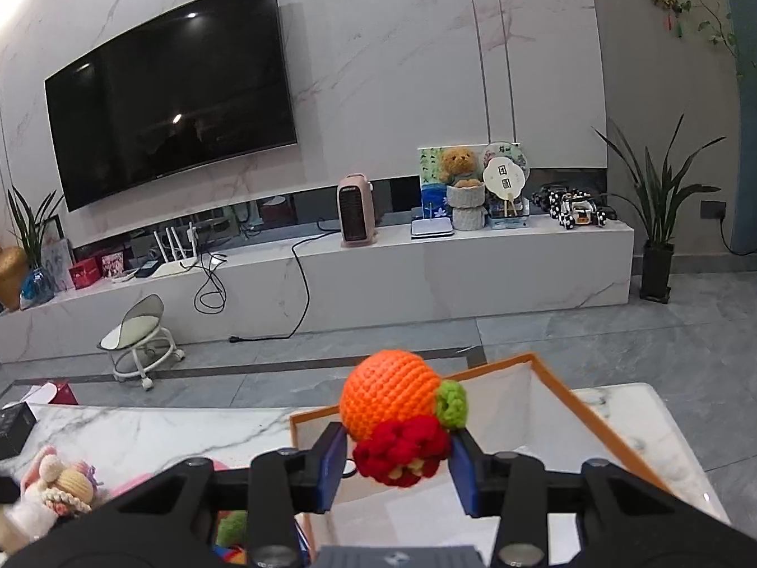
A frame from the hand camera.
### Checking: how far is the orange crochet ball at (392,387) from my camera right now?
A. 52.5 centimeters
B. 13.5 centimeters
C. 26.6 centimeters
B.

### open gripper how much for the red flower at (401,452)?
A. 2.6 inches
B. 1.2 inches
B.

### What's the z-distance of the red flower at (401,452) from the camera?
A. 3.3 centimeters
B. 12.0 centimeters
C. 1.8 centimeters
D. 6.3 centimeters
B.

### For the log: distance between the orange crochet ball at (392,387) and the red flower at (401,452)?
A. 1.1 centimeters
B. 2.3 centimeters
B.

